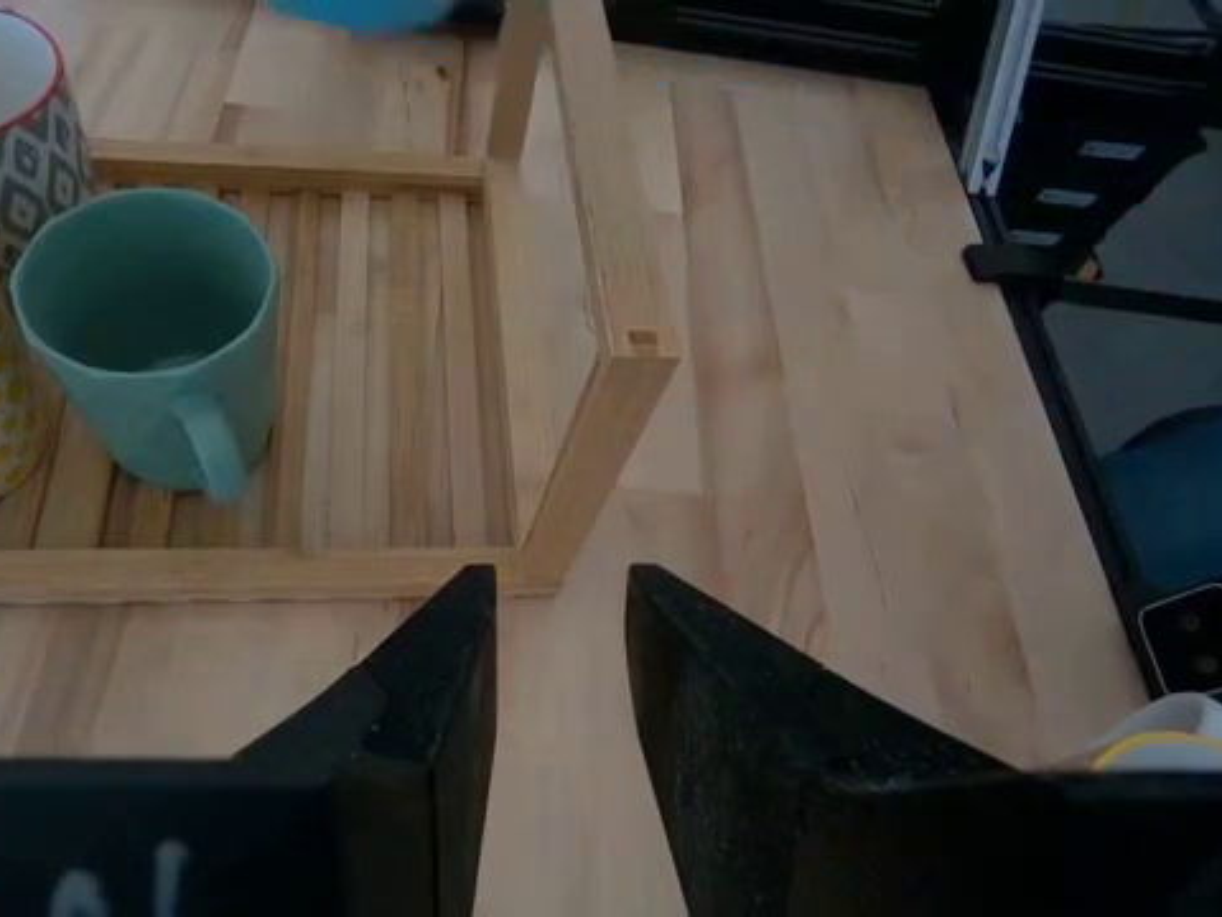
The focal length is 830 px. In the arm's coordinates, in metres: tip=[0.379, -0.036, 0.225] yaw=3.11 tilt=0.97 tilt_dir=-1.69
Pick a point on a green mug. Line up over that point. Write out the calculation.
Green mug: at (151, 322)
Where the gripper would land: (453, 886)
Error right in the image ≈ -0.141 m
Error up in the image ≈ 0.208 m
Image right, in the arm's axes = (cos(yaw), sin(yaw)) = (cos(3.11), sin(3.11)) = (-1.000, 0.032)
Image up, in the arm's axes = (-sin(yaw), cos(yaw)) = (-0.032, -1.000)
Move = error right × image right + error up × image up = -0.141 × (-1.000, 0.032) + 0.208 × (-0.032, -1.000) = (0.134, -0.213) m
New position = tip + move = (0.379, -0.036) + (0.134, -0.213) = (0.513, -0.249) m
Distance to move = √(0.134² + (-0.213)²) = 0.252 m
Lined up to begin with (within 0.02 m)? 0.252 ≥ 0.02, so no
